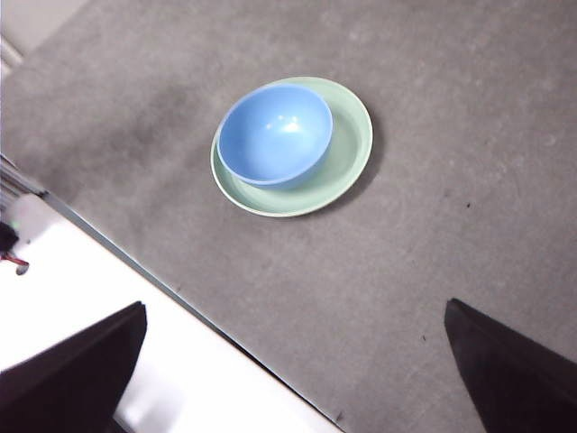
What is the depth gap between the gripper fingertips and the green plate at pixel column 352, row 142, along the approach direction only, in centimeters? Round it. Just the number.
38
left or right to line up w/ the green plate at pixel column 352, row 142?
right
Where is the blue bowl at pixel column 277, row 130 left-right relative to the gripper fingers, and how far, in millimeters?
left by 23
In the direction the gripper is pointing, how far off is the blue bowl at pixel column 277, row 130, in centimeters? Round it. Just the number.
41
